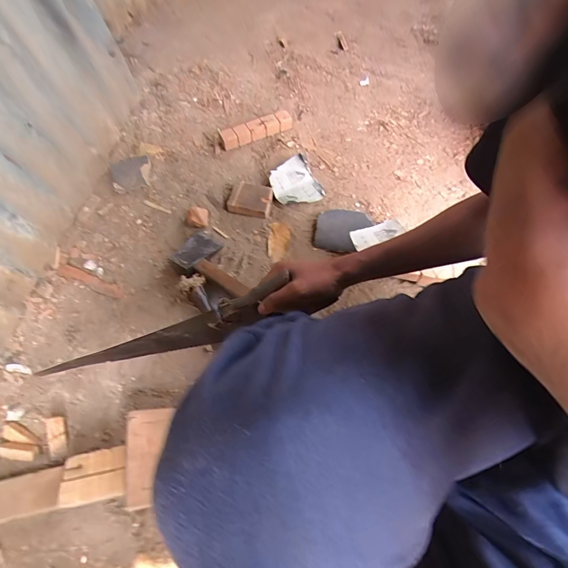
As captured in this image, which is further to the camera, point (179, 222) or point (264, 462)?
point (179, 222)

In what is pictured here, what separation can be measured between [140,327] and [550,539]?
64.7 centimetres

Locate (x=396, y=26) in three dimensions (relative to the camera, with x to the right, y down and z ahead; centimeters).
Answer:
(36.2, -83.1, 109.0)

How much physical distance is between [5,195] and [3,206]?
0.021 m

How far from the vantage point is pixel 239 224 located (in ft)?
2.496

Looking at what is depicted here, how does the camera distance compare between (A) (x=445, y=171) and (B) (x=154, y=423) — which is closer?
(B) (x=154, y=423)

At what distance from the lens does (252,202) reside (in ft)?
2.514

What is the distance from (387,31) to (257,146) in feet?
2.113

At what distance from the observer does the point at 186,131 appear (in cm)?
86.2

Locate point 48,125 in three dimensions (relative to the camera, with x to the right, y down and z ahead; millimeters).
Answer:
(-460, -310, 660)

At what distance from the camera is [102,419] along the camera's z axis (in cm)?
60.1

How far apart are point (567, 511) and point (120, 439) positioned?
0.612 meters

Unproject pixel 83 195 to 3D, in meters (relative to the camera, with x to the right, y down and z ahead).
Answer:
(-0.447, -0.198, 0.751)

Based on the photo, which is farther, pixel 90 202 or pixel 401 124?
pixel 401 124

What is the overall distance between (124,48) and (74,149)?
2.047 ft

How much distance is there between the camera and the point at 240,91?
0.901 metres

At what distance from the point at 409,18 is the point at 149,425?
1390 mm

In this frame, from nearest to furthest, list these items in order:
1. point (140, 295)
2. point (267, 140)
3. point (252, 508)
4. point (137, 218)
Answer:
point (252, 508)
point (140, 295)
point (137, 218)
point (267, 140)

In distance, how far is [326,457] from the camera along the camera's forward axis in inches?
4.82

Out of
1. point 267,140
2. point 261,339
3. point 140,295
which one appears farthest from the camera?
point 267,140

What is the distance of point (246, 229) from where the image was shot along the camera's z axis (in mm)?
762

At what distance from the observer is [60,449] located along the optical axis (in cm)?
56.7

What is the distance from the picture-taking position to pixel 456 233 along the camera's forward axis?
425 mm
